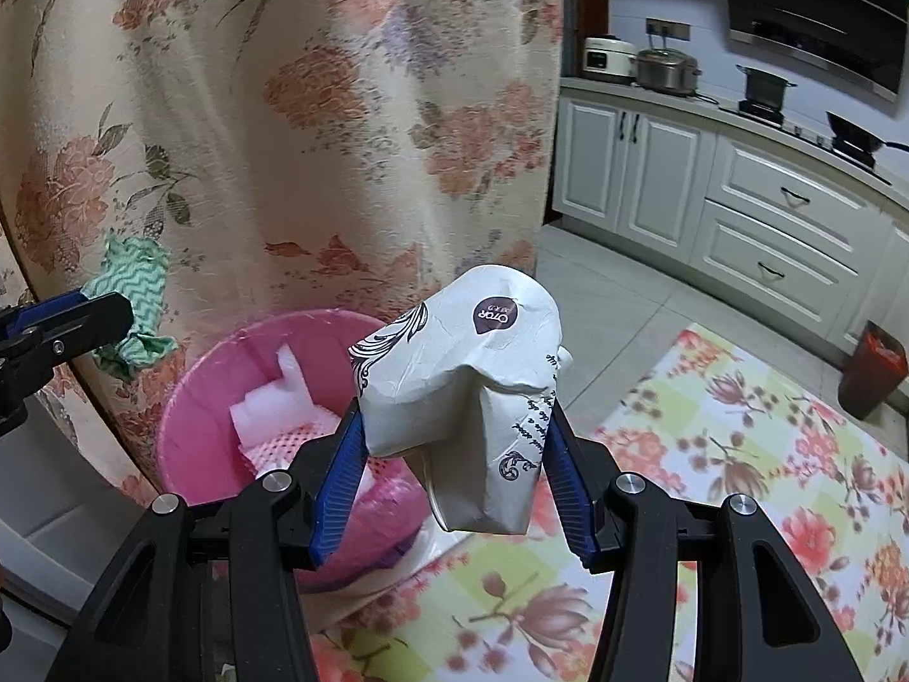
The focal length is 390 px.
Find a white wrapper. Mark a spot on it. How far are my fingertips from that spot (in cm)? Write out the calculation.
Where the fingertips would meet: at (457, 419), depth ≈ 12.9 cm
White wrapper: at (457, 380), depth ≈ 10.0 cm
Forward = object depth - fingertip depth = 10.0 - 12.9 = -2.9 cm
Right of the fingertips ≈ 0.0 cm
Down from the fingertips ≈ -1.9 cm
Straight-line distance = sqrt(forward^2 + right^2 + down^2) = sqrt((-2.9)^2 + 0.0^2 + (-1.9)^2) = 3.5 cm
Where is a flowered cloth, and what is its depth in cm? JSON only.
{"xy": [496, 630], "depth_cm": 19.7}
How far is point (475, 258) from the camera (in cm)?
50.9
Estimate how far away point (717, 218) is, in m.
1.28
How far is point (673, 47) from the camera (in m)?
1.44
